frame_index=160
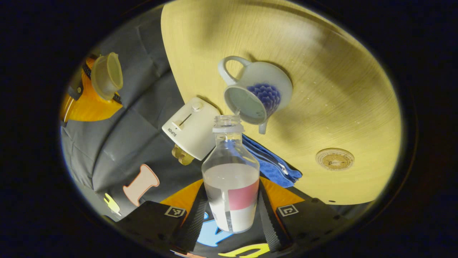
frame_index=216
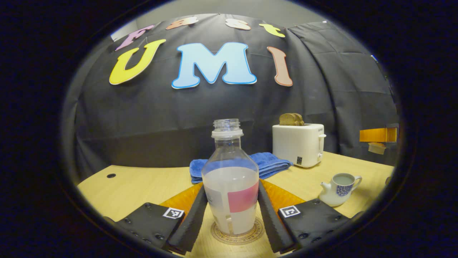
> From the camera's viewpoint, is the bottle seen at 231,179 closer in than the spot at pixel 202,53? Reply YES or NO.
YES.
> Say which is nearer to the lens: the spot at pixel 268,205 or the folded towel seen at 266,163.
The spot at pixel 268,205.
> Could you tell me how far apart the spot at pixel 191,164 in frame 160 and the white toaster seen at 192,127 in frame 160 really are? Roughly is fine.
0.25m.
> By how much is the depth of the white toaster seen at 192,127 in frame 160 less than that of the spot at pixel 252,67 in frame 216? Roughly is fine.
0.17m.
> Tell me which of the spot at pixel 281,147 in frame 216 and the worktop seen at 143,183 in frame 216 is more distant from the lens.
The spot at pixel 281,147 in frame 216.
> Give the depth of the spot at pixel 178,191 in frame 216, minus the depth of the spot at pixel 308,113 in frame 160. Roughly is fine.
0.11m.
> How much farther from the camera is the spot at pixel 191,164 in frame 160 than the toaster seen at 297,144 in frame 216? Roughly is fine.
0.11m.
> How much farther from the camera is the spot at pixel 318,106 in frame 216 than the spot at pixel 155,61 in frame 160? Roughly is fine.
0.20m.
